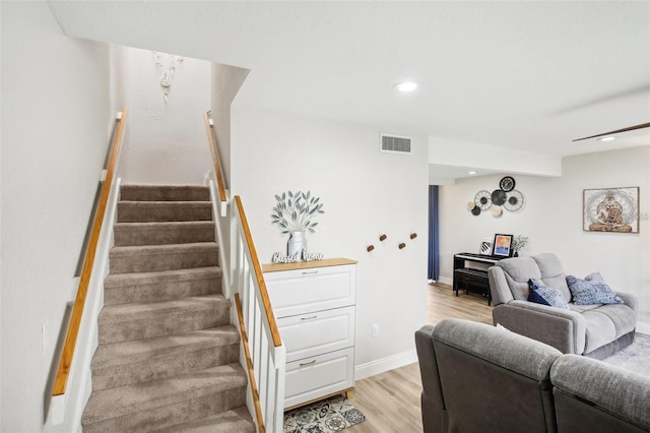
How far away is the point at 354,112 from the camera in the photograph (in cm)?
274

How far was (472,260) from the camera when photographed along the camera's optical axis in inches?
239

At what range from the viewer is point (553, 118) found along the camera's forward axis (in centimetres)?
287

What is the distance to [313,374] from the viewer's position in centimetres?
263

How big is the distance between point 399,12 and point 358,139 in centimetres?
184

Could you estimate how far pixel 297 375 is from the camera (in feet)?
8.41

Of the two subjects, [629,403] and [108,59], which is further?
[108,59]

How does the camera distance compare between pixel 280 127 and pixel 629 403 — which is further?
pixel 280 127

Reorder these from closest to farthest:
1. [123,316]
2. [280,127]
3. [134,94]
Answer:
[123,316]
[280,127]
[134,94]

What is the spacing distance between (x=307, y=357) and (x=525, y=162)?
406 cm

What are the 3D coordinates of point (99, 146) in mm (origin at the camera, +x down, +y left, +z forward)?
(-537, 1745, 2494)

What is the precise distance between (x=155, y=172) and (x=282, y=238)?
8.49 ft

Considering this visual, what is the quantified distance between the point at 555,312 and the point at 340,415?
89.9 inches

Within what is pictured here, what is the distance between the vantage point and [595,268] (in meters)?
4.71

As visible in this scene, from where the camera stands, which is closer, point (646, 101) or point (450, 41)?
point (450, 41)

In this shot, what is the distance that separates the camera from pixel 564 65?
1.80m

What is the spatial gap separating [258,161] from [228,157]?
0.87 feet

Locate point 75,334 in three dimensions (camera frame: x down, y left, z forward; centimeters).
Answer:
(58, 121, 157)

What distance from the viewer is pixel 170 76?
443 cm

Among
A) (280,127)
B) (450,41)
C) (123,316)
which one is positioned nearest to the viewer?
(450,41)

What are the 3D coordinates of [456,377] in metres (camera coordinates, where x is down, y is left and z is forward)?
(0.84, -0.69, 1.69)

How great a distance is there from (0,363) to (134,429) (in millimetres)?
1254

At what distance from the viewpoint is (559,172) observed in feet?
16.6
